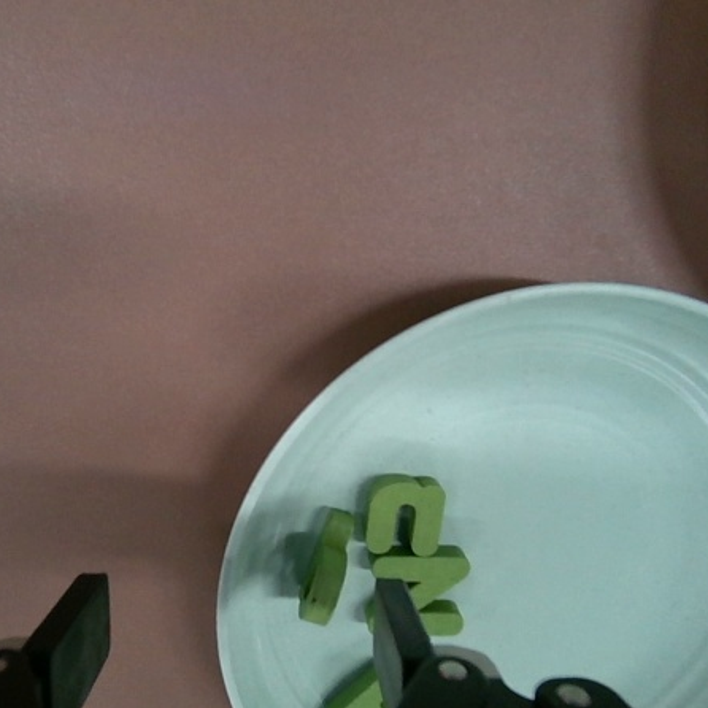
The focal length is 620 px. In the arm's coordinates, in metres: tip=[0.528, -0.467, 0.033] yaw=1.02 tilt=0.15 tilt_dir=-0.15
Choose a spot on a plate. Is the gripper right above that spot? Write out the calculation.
Plate: pixel (594, 421)
Spot straight below the gripper: (241, 595)
Error right in the image ≈ 0.110 m
Error up in the image ≈ 0.042 m
Image right, in the arm's axes = (cos(yaw), sin(yaw)) = (cos(1.02), sin(1.02)) = (0.523, 0.852)
Image up, in the arm's axes = (-sin(yaw), cos(yaw)) = (-0.852, 0.523)
Move = error right × image right + error up × image up = 0.110 × (0.523, 0.852) + 0.042 × (-0.852, 0.523) = (0.022, 0.116) m
Target = tip + move = (0.528, -0.467) + (0.022, 0.116) = (0.550, -0.351) m
Distance to move = √(0.022² + 0.116²) = 0.118 m
Lined up (within 0.02 m)? 0.118 ≥ 0.02, so no
